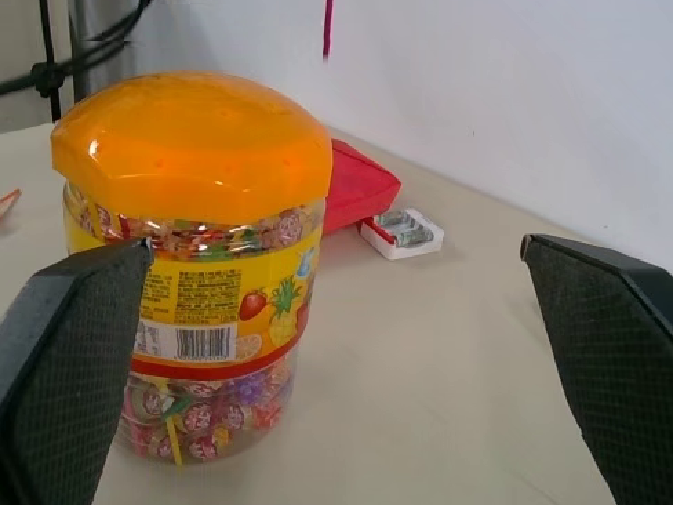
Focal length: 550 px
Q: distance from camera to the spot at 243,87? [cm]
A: 29
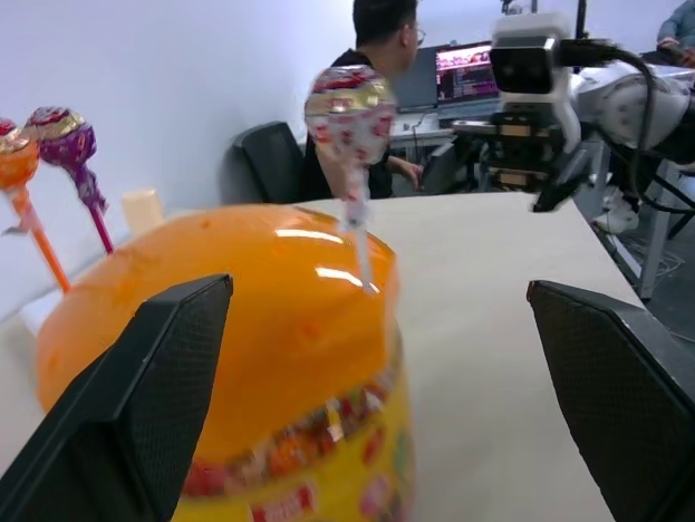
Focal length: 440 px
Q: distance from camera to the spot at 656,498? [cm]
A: 6
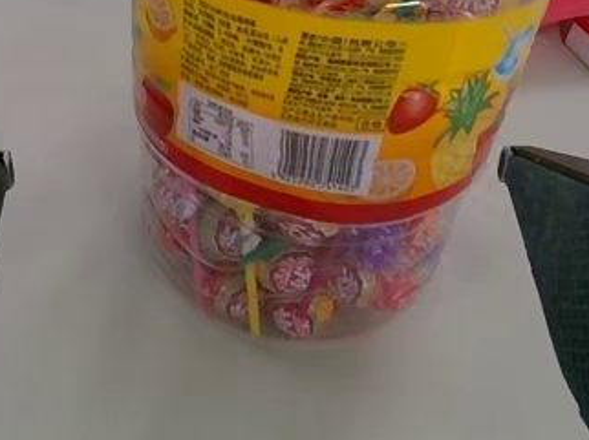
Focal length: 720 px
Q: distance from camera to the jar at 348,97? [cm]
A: 21
